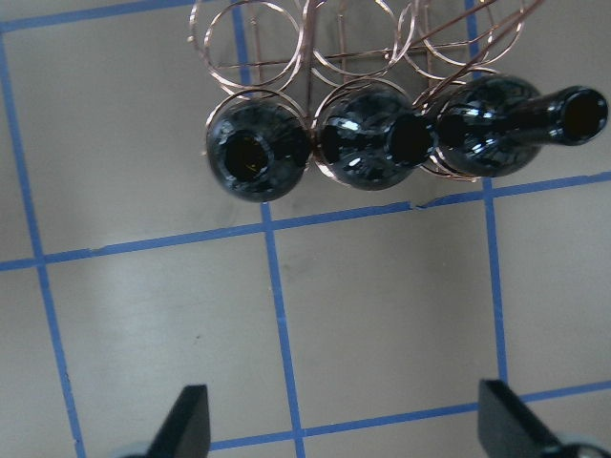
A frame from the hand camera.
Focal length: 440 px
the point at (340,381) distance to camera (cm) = 50
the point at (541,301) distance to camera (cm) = 49
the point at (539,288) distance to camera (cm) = 49
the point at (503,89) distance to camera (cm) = 30
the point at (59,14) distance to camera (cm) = 44
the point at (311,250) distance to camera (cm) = 48
